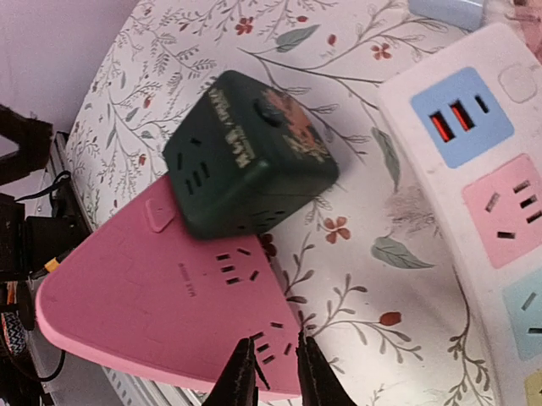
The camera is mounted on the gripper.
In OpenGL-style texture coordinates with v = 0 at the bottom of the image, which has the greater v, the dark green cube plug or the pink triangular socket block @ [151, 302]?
The dark green cube plug.
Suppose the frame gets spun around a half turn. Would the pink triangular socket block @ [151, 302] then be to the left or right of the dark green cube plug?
Right.
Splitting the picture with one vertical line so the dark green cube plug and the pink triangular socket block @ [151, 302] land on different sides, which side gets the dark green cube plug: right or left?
Right.
